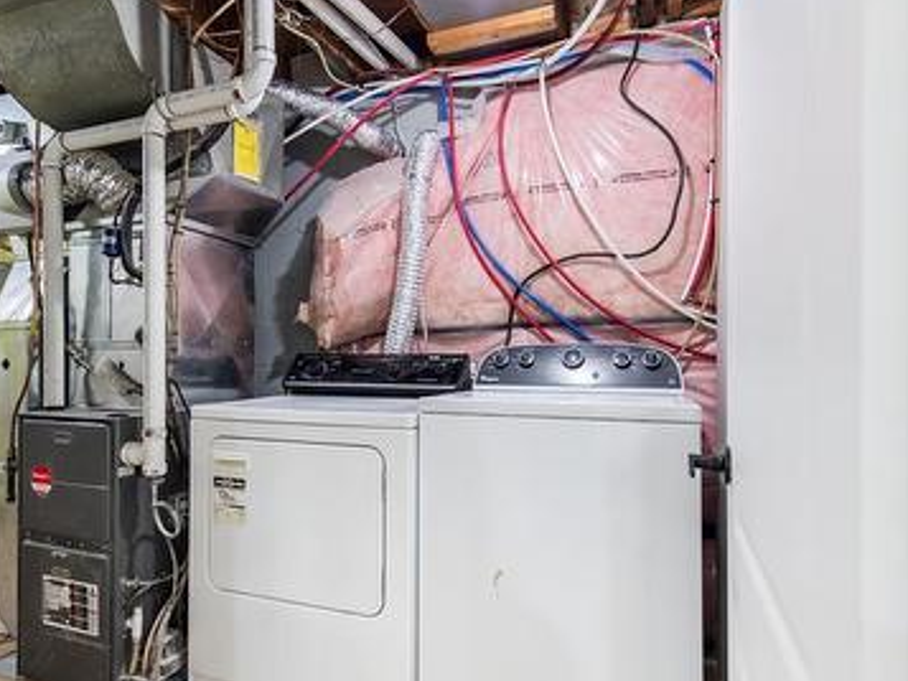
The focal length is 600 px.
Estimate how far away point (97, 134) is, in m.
2.145
